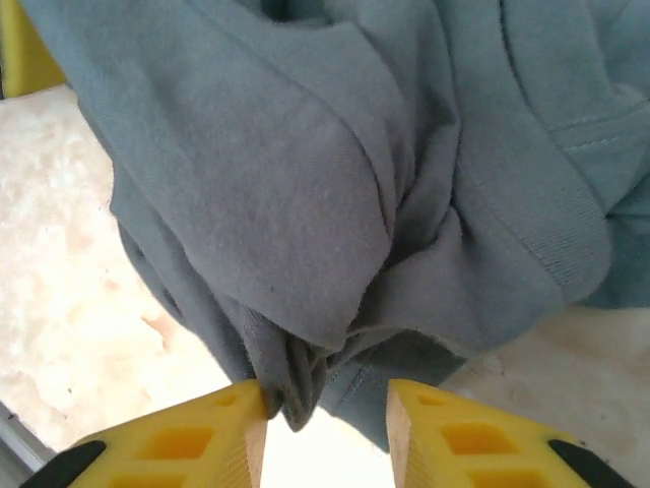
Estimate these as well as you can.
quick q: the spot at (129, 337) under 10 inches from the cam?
Yes.
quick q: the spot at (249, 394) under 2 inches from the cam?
No.
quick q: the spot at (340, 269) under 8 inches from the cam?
Yes.
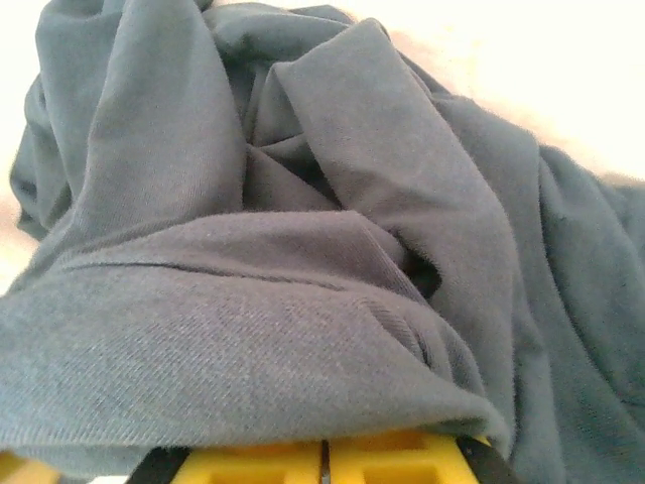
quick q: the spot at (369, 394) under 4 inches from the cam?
Yes.
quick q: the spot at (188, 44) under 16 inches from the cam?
Yes.
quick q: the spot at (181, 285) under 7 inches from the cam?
Yes.
